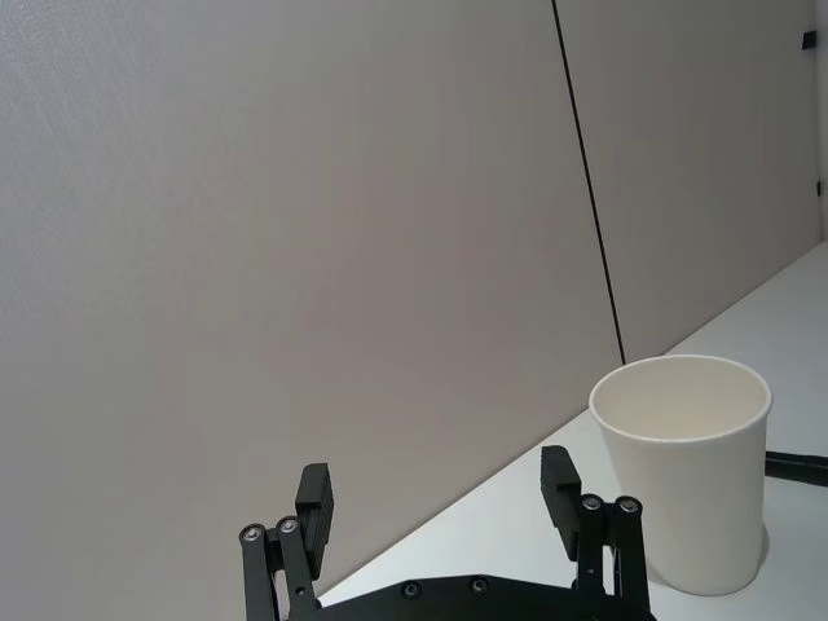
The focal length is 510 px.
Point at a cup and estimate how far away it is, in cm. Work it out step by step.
Location: (682, 419)
Edge pixels: (669, 582), (683, 354)
Size in pixels = sqrt((683 - 669)^2 + (582 - 354)^2) = 228 px
Physical size: about 12.8 cm
Depth = focal length * physical size / size in pixels = 510 * 12.8 / 228 = 28.6 cm
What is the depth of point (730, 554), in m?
0.265
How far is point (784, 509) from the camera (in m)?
0.313
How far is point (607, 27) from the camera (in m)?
0.441
